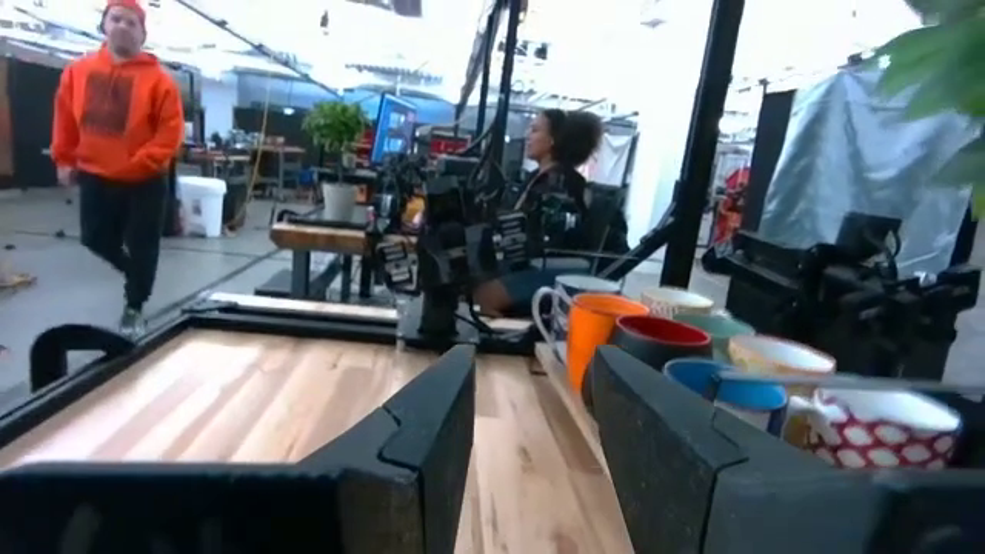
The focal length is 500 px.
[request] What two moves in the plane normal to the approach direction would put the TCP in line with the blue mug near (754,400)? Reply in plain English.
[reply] 165 mm right and 135 mm down to line up with the blue mug near (754,400).
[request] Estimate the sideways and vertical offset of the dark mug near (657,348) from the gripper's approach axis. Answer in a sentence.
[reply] The sideways and vertical offset from the gripper's axis to the dark mug near (657,348) is 127 mm right and 144 mm down.
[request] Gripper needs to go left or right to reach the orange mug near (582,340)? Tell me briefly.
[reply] right
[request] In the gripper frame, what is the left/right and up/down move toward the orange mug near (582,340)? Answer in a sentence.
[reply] The sideways and vertical offset from the gripper's axis to the orange mug near (582,340) is 81 mm right and 187 mm down.
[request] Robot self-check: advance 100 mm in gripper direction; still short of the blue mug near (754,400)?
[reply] yes
